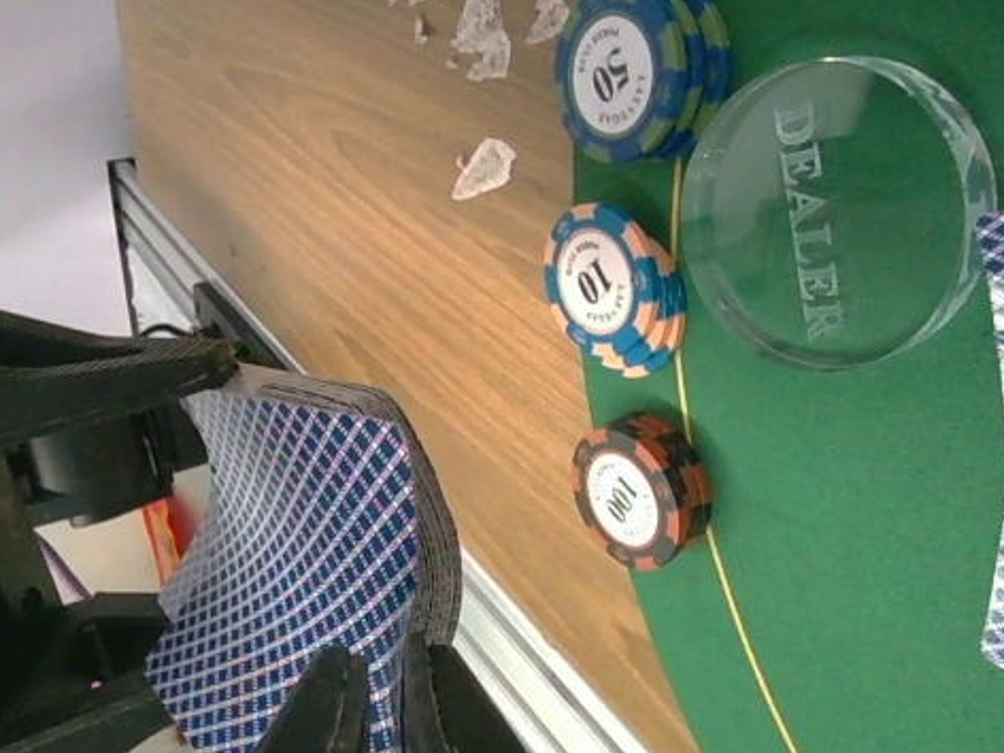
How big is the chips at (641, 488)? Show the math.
True span ≈ 3.7 cm
Edges: (601, 428), (682, 550)
Apparent span = √((682 - 601)² + (550 - 428)²) = 146 px
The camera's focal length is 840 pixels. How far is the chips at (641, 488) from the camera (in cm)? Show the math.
Distance = focal length × true span / apparent span = 840 × 3.7 / 146 = 21.3 cm
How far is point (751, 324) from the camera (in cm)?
17.9
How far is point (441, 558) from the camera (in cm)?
12.0
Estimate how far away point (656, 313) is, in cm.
20.3
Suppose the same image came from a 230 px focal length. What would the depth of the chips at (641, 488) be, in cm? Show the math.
Distance = focal length × true span / apparent span = 230 × 3.7 / 146 = 5.8 cm
